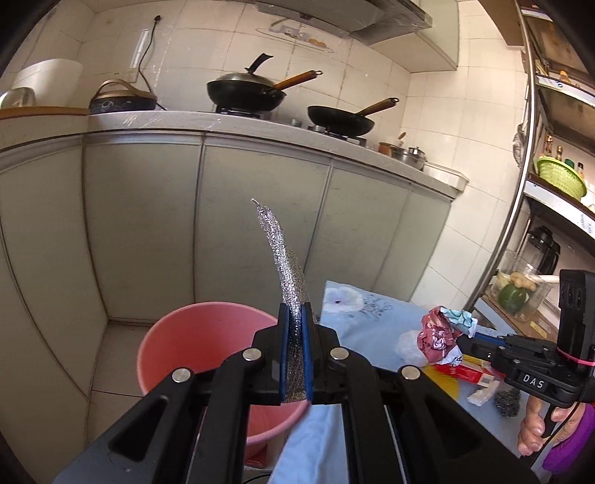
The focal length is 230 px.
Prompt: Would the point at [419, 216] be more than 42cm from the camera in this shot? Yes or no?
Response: Yes.

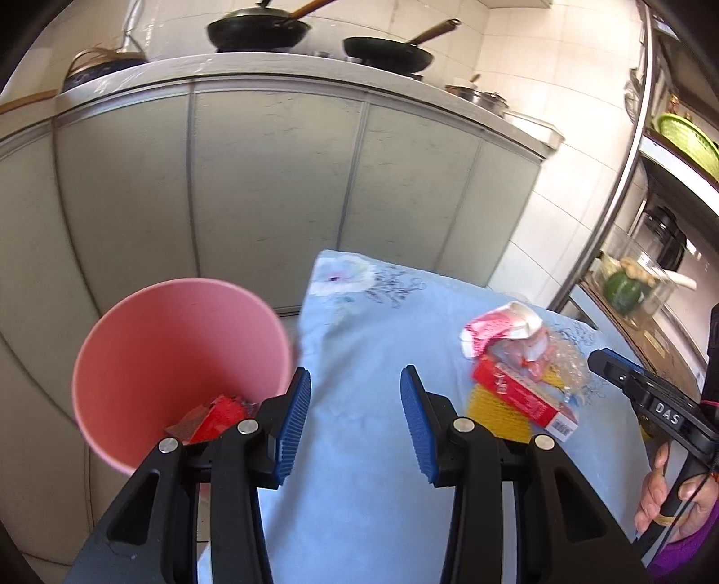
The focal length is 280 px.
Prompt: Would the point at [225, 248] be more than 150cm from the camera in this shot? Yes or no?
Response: No.

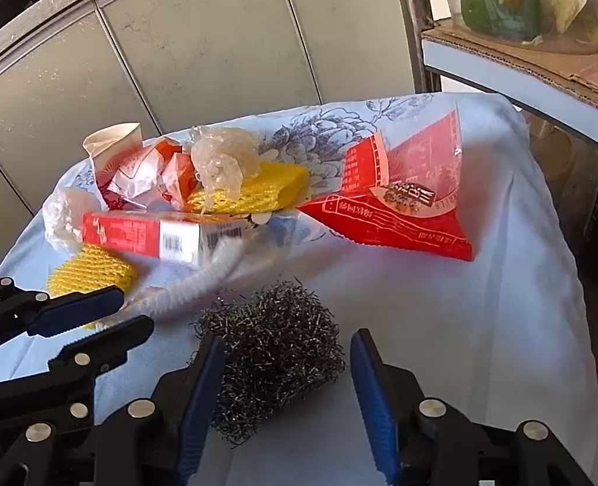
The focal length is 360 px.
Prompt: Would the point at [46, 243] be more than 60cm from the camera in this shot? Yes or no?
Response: No.

